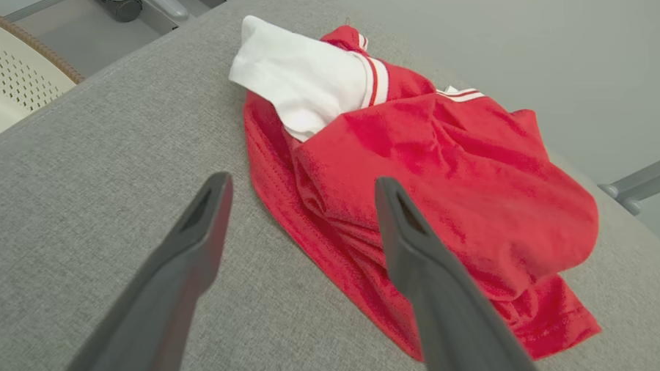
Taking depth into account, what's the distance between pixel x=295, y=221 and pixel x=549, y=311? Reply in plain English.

Roughly 15.7 cm in a straight line.

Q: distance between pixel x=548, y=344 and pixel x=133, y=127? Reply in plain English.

It's about 25.9 cm.

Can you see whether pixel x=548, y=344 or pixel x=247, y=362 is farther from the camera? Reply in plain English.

Pixel x=548, y=344 is the more distant one.

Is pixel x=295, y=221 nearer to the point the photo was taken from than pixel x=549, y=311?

Yes.

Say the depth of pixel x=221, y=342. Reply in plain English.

Pixel x=221, y=342 sits about 15.1 cm away.

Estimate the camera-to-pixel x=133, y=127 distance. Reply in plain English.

Its depth is about 18.1 cm.

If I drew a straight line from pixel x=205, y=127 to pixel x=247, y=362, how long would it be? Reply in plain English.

I'd say 12.2 cm.

